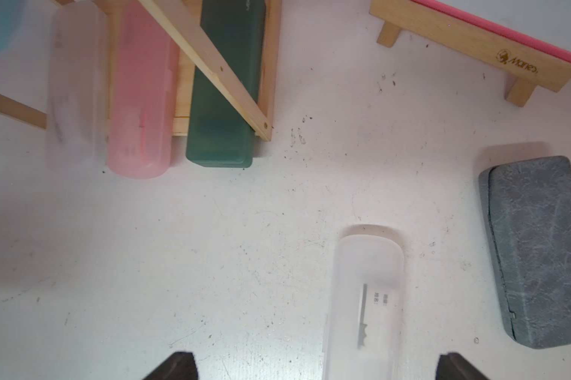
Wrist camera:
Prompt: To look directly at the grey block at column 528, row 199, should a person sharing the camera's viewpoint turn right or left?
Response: Right.

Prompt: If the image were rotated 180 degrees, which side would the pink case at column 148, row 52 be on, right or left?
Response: Right.

